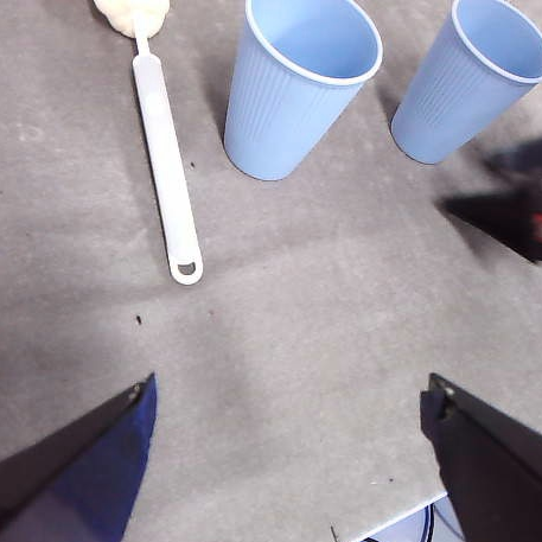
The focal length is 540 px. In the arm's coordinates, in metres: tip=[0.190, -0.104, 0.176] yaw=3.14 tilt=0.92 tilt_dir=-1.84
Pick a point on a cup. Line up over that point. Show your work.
Cup: pixel (472, 77)
Going straight down, the gripper lands at: (180, 497)
Gap right in the image ≈ 0.149 m
Gap up in the image ≈ 0.248 m
Image right, in the arm's axes = (cos(yaw), sin(yaw)) = (cos(3.14), sin(3.14)) = (-1.000, 0.002)
Image up, in the arm's axes = (-sin(yaw), cos(yaw)) = (-0.002, -1.000)
Move = gap right * image right + gap up * image up = 0.149 * (-1.000, 0.002) + 0.248 * (-0.002, -1.000) = (-0.149, -0.248) m
New position = tip + move = (0.190, -0.104) + (-0.149, -0.248) = (0.041, -0.352) m
Length of the move = sqrt((-0.149)^2 + (-0.248)^2) = 0.289 m
Lined up already (within 0.02 m)? 0.289 >= 0.02, so no
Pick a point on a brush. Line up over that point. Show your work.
Brush: pixel (165, 155)
Going straight down, the gripper lands at: (180, 497)
Gap right in the image ≈ -0.032 m
Gap up in the image ≈ 0.197 m
Image right, in the arm's axes = (cos(yaw), sin(yaw)) = (cos(3.14), sin(3.14)) = (-1.000, 0.002)
Image up, in the arm's axes = (-sin(yaw), cos(yaw)) = (-0.002, -1.000)
Move = gap right * image right + gap up * image up = -0.032 * (-1.000, 0.002) + 0.197 * (-0.002, -1.000) = (0.032, -0.197) m
New position = tip + move = (0.190, -0.104) + (0.032, -0.197) = (0.222, -0.301) m
Length of the move = sqrt(0.032^2 + (-0.197)^2) = 0.200 m
Lined up already (within 0.02 m)? 0.200 >= 0.02, so no
